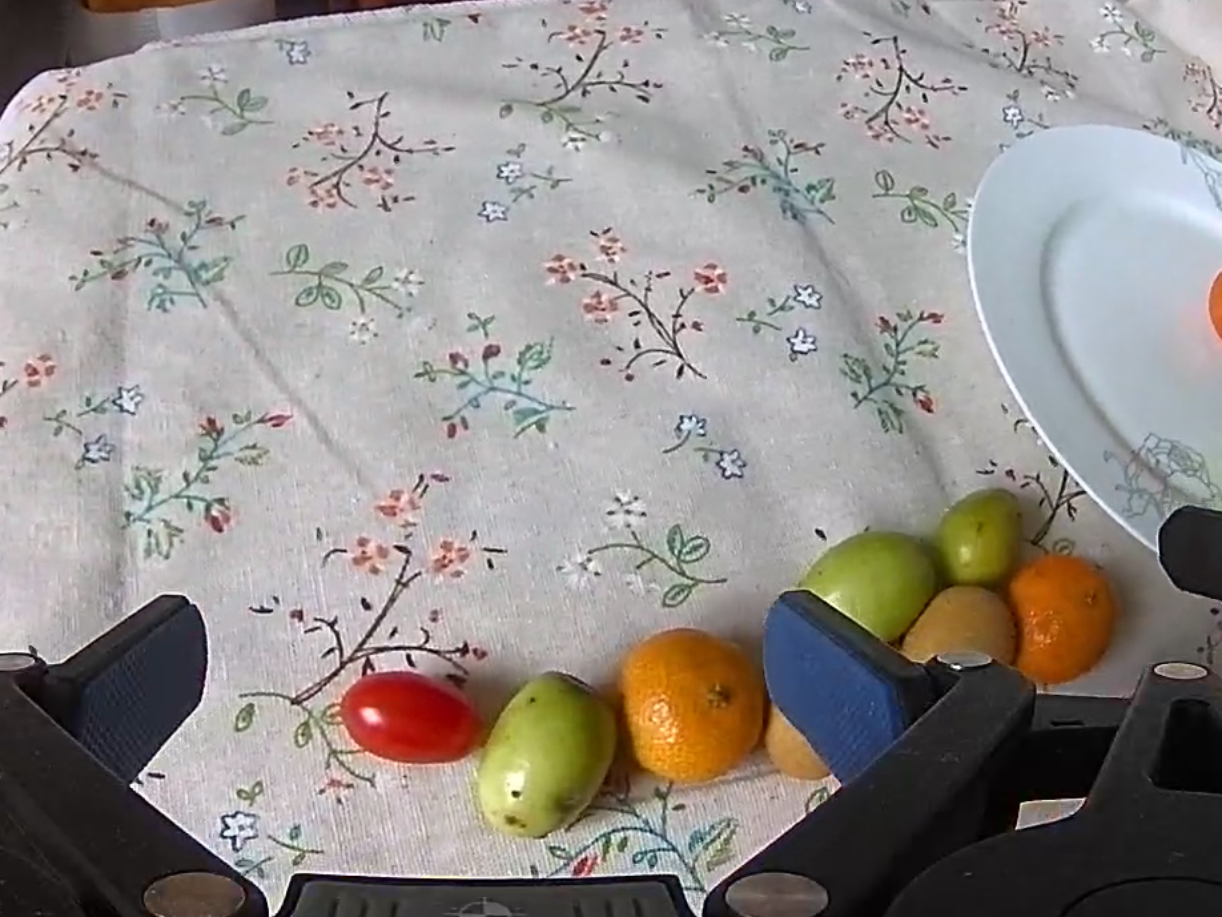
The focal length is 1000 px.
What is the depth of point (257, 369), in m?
0.28
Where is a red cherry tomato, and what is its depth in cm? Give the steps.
Pixel: (407, 719)
Edge pixels: (341, 717), (477, 717)
Apparent size = 477 - 341 = 136 px
Real size ≈ 3.0 cm
Depth = focal length · real size / apparent size = 1000 · 3.0 / 136 = 22.1 cm
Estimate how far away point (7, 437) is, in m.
0.26
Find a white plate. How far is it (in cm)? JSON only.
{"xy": [1102, 238], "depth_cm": 31.0}
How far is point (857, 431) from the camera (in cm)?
26.6
